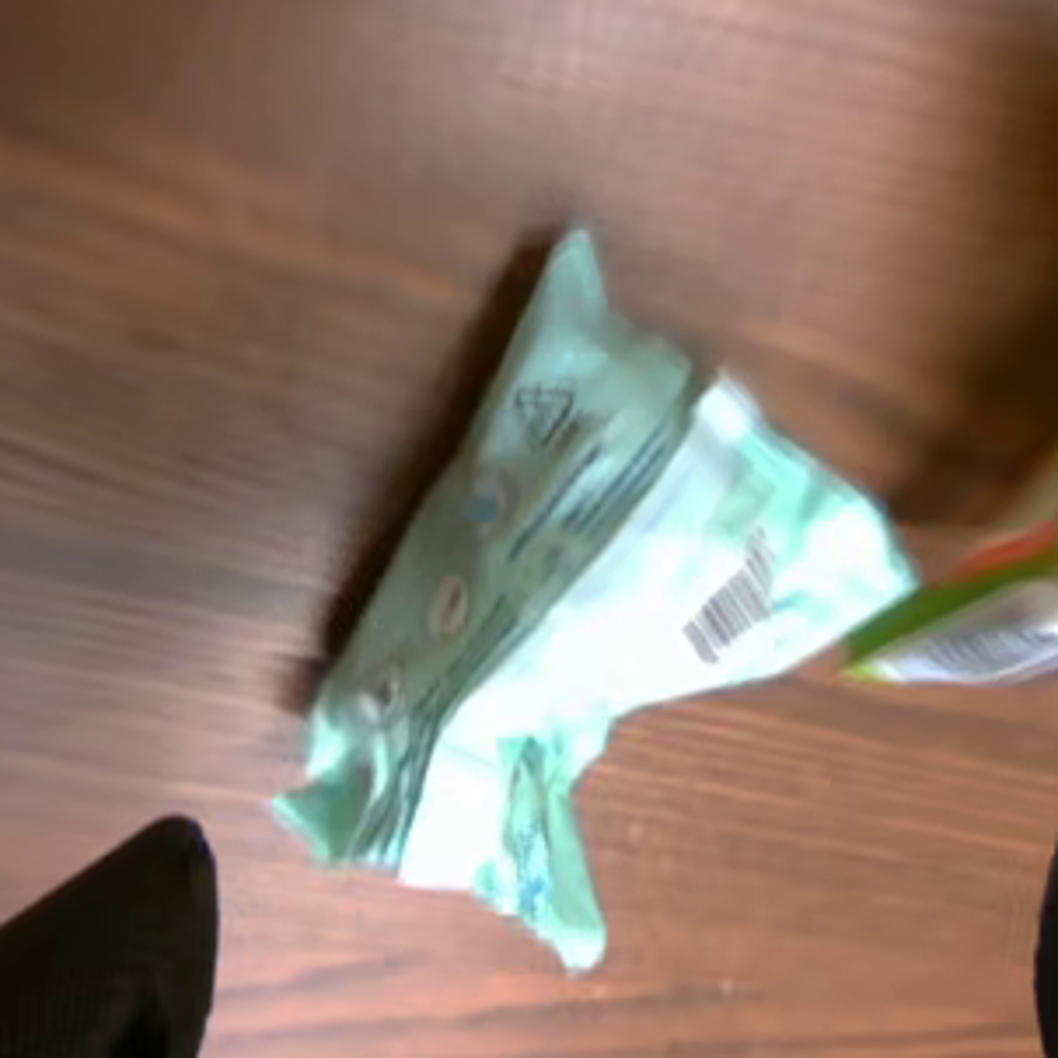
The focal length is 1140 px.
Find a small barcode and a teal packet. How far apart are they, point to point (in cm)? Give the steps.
Small barcode: at (721, 598), depth ≈ 18.8 cm
Teal packet: at (577, 605), depth ≈ 17.8 cm
Difference across the image ≈ 2.3 cm
Depth difference = 18.8 - 17.8 = 1.0 cm
Straight-line distance = sqrt(difference across the image^2 + depth difference^2) = sqrt(2.3^2 + 1.0^2) = 2.5 cm
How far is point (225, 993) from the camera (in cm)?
25.8
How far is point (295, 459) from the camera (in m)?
0.209
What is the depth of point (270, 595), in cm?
21.9
